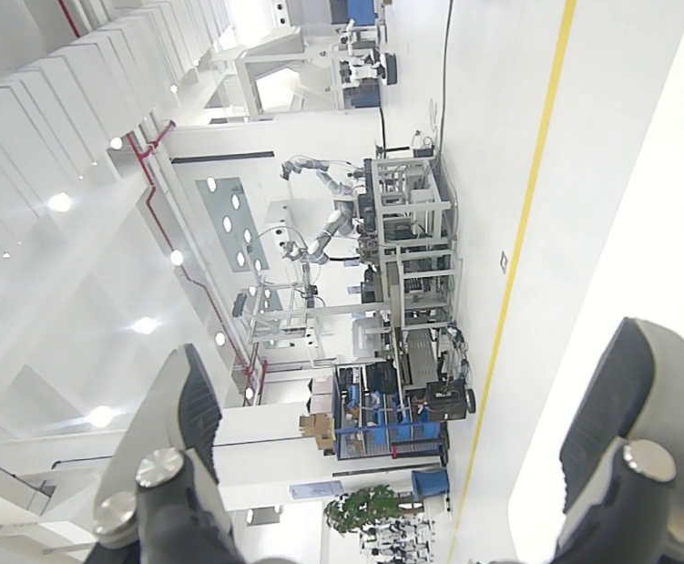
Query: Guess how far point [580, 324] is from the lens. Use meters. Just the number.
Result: 0.42
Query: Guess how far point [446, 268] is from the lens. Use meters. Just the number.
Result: 4.37
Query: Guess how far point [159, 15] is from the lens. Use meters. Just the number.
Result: 5.89
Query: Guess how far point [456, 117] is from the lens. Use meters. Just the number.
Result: 3.91
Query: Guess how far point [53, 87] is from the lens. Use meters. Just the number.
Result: 4.53
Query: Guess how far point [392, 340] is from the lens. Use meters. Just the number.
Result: 4.61
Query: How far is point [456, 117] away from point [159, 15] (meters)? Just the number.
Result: 4.30
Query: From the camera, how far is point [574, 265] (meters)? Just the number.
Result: 1.78
